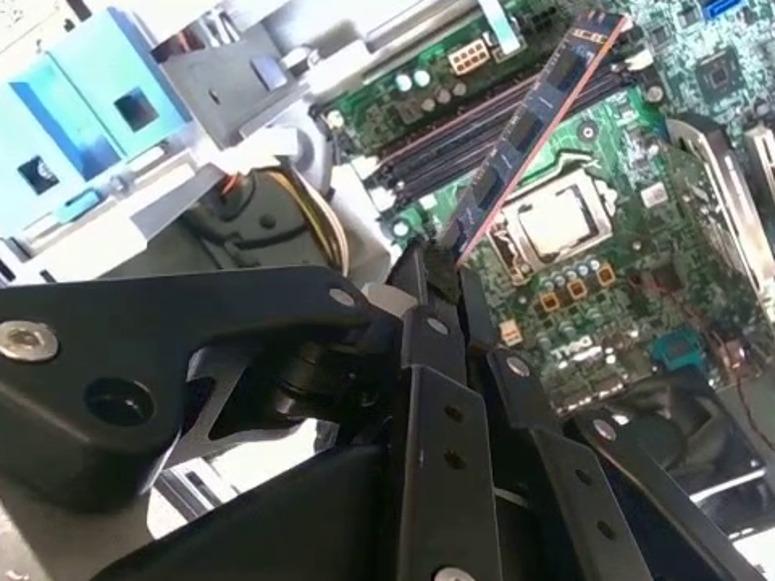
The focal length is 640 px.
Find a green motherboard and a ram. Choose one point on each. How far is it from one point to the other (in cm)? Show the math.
Green motherboard: pixel (662, 236), depth ~ 37.8 cm
Ram: pixel (538, 123), depth ~ 15.7 cm
Difference in the image plane ~ 11.6 cm
Depth difference = 37.8 - 15.7 = 22.1 cm
Total distance = sqrt(difference in the image plane**2 + depth difference**2) = sqrt(11.6**2 + 22.1**2) = 25.0 cm
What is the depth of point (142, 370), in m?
0.074
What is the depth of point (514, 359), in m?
0.127
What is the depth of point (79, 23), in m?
0.200
